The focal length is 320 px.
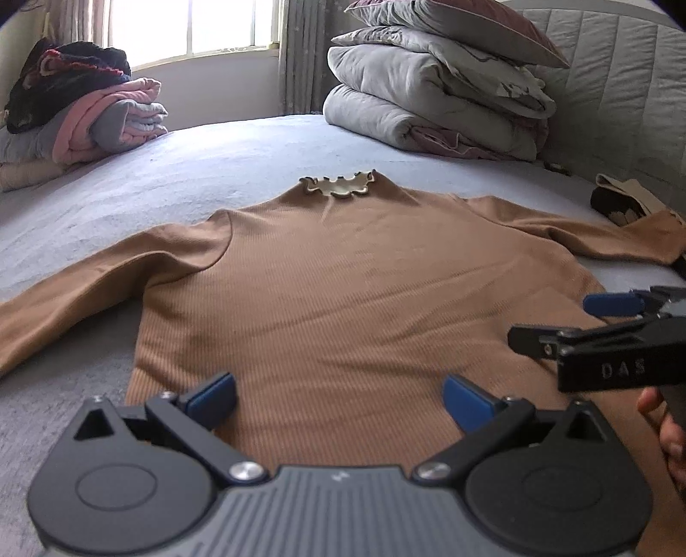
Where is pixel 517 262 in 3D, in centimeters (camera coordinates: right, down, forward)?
(15.1, -3.3, 24.4)

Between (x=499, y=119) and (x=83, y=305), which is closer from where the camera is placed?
(x=83, y=305)

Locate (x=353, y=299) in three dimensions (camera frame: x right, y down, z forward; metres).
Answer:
(0.008, -0.001, 0.197)

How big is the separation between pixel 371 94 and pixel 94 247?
0.777 meters

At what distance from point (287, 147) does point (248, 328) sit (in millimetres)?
579

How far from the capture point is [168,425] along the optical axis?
7.4 cm

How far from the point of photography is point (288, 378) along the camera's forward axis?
0.146 meters

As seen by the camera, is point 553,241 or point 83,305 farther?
point 553,241

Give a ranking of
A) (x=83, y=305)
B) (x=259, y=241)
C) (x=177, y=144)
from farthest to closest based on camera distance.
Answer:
(x=177, y=144) > (x=259, y=241) > (x=83, y=305)

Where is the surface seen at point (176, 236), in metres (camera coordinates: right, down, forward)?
(-0.144, -0.057, 0.254)

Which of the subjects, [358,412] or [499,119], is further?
[499,119]

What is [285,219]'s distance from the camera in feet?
0.970

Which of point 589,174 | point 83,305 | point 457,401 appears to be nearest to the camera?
point 457,401

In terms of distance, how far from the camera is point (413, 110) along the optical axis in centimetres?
60.0

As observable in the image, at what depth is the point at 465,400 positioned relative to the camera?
115 millimetres

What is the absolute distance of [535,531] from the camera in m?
0.037

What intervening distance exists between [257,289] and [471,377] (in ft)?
0.454

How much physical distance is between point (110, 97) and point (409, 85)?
0.916 meters

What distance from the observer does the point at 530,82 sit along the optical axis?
56.0cm

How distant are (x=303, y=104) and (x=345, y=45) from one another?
1.261m

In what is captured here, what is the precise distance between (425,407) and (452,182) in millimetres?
404

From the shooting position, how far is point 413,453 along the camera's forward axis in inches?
4.59

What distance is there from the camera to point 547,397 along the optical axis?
0.135m
